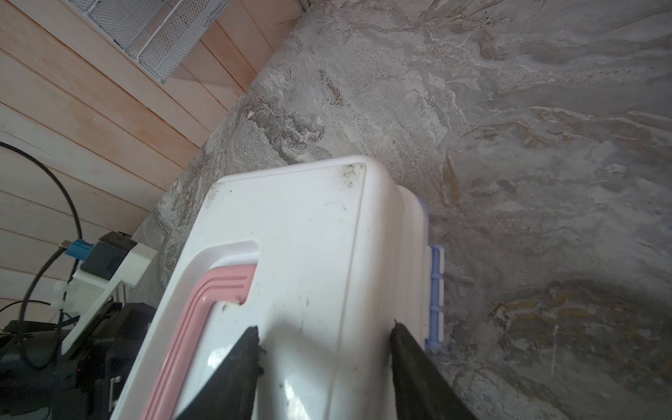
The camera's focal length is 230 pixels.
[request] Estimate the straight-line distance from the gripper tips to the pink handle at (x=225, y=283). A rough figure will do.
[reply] Roughly 6 cm
